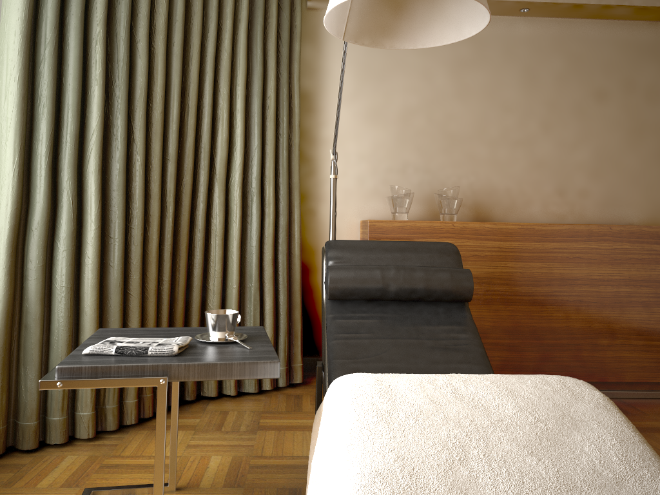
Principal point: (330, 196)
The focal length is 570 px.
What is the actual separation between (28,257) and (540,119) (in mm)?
2832

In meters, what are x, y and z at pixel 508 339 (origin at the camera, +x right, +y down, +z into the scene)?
(0.92, 0.74, 2.93)

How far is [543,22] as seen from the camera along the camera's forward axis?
3.49 meters

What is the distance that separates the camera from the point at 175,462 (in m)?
1.81

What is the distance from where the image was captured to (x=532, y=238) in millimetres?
2962

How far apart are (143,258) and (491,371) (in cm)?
151

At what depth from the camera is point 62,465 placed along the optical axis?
78.5 inches

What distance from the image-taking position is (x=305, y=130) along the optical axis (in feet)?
11.1

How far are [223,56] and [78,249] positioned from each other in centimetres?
116

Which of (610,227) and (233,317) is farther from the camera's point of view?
(610,227)

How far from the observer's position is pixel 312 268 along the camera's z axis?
3.34 meters

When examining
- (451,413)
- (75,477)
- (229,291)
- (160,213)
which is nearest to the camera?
(451,413)

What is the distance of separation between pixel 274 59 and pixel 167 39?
62 cm

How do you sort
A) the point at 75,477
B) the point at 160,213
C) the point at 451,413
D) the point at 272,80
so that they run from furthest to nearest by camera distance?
the point at 272,80 → the point at 160,213 → the point at 75,477 → the point at 451,413

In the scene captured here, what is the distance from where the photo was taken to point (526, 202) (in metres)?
3.42

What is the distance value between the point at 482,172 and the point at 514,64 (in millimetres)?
694

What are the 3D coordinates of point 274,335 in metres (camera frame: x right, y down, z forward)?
(-0.29, 0.72, 2.94)

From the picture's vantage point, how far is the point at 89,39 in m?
2.30

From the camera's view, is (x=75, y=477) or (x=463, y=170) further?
(x=463, y=170)

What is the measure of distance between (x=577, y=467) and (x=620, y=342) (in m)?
2.24

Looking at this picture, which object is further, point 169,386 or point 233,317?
point 169,386

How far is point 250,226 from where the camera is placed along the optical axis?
2920mm

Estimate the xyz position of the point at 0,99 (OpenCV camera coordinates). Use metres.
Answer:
(-1.21, -0.36, 2.09)
